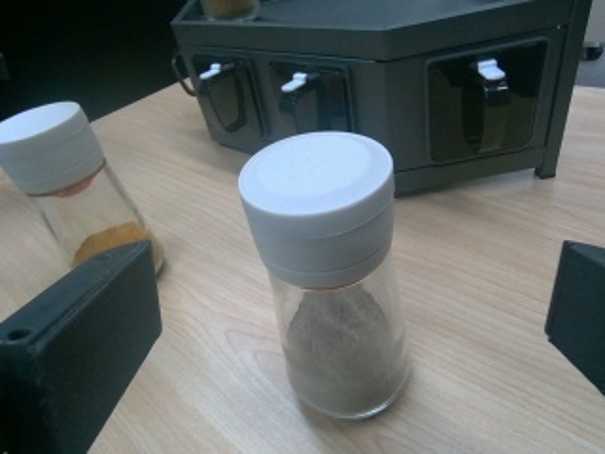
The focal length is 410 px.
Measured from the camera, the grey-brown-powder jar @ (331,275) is 16 centimetres away.
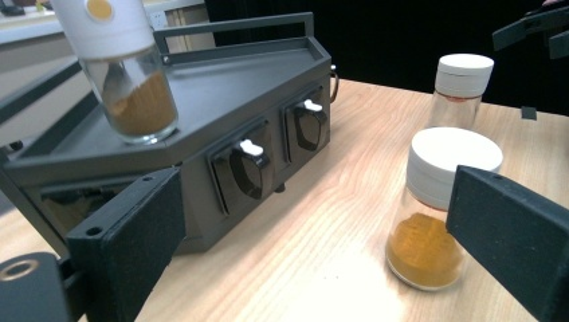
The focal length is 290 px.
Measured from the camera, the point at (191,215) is 29 centimetres away.
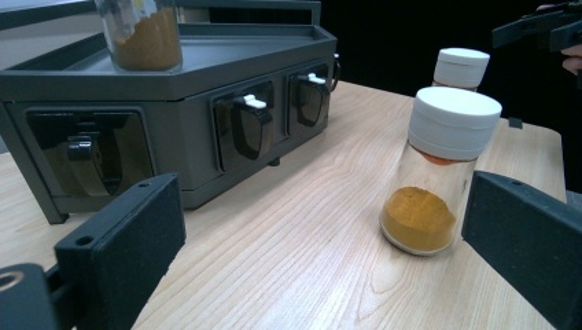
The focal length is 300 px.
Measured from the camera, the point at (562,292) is 7 centimetres away.
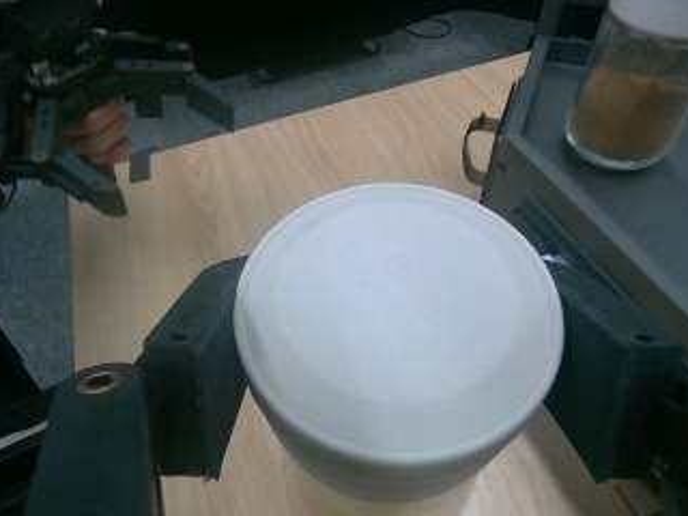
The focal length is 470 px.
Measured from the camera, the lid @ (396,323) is 8 centimetres away.
